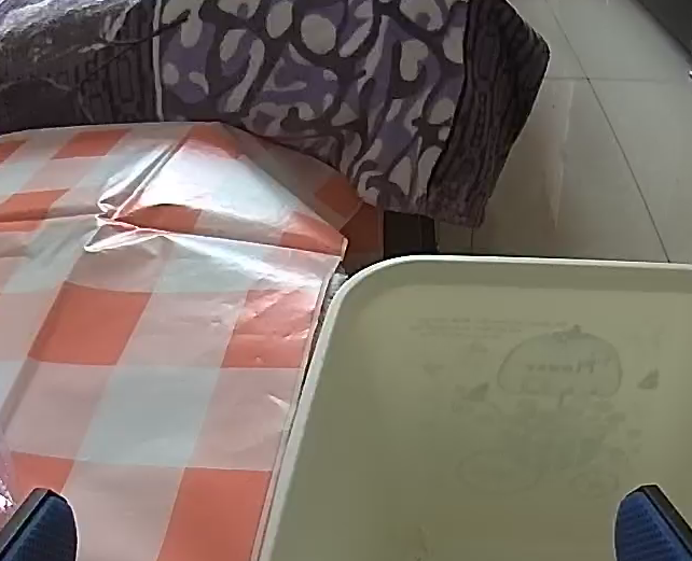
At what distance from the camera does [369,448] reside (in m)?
0.36

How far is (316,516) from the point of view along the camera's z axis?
0.27 metres

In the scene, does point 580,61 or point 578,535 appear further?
point 580,61

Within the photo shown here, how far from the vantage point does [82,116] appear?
1.932 ft

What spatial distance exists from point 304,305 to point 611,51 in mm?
1164

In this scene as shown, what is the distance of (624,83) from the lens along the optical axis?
1.10 metres

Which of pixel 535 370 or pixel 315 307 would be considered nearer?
pixel 315 307

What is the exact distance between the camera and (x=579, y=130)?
97.1cm

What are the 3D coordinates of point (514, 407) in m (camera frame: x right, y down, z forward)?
(0.101, 0.076, 0.385)

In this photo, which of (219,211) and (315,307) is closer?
(315,307)

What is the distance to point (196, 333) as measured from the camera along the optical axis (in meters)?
0.32

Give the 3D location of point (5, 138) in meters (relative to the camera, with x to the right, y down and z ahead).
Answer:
(-0.328, -0.141, 0.574)

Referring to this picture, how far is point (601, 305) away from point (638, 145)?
27.60 inches

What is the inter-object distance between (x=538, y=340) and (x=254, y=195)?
210 mm

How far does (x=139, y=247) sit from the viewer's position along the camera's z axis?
384mm

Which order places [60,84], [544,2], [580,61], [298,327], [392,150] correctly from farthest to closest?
[544,2], [580,61], [60,84], [392,150], [298,327]

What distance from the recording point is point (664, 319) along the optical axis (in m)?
0.32

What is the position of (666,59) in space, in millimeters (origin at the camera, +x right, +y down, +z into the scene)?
(644, -453, 1181)

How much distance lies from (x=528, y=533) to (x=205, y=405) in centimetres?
28.6

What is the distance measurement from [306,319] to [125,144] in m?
0.28

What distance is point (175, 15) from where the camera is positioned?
1.825 ft

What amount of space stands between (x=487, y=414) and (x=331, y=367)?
5.34 inches

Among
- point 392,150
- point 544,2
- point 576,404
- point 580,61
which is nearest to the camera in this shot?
point 576,404
